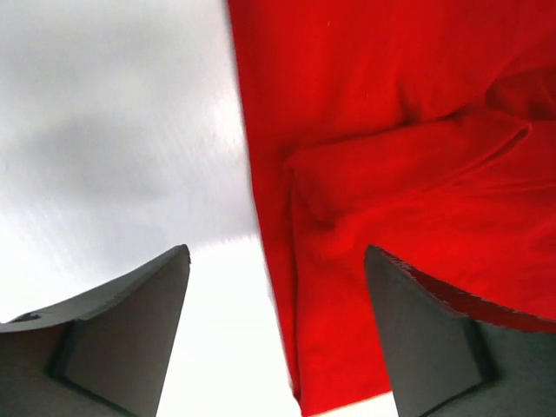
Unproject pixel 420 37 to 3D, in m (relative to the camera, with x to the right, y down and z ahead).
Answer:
(0.068, -0.083, 0.157)

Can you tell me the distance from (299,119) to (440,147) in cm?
7.7

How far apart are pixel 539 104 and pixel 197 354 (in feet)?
0.775

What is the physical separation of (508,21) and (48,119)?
0.711 feet

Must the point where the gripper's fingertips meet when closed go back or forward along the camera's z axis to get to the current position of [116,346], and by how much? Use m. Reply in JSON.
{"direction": "back", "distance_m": 0.064}

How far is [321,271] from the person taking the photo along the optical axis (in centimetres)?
18.7

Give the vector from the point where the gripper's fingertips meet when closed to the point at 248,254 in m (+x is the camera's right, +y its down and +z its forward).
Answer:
(-0.013, 0.004, 0.032)

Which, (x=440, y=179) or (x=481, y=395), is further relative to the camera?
(x=440, y=179)

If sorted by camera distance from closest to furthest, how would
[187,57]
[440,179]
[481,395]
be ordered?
[481,395]
[187,57]
[440,179]

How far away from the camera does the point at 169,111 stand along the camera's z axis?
0.151 metres

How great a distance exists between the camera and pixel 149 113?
5.87 inches

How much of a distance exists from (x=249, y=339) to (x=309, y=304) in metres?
0.042

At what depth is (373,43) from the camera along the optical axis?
15.3 cm

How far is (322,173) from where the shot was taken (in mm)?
170

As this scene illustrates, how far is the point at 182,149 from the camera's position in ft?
0.514

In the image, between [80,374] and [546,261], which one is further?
[546,261]

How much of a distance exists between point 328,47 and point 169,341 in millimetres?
139

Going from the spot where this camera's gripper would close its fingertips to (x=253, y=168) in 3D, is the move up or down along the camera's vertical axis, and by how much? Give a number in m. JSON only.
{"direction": "up", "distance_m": 0.040}

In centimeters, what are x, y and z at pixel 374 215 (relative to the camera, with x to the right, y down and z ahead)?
(5.3, -0.1, 18.2)

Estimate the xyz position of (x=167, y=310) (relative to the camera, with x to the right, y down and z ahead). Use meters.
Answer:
(-0.039, 0.034, 0.121)

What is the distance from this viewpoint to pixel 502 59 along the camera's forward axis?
0.550 feet

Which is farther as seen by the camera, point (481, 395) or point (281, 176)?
point (281, 176)

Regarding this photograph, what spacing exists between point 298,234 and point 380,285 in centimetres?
6.0

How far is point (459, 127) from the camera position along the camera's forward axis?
0.174 m

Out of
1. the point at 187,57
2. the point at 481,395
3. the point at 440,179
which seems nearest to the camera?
the point at 481,395

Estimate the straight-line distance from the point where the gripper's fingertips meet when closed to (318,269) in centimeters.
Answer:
4.6

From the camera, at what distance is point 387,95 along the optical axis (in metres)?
0.163
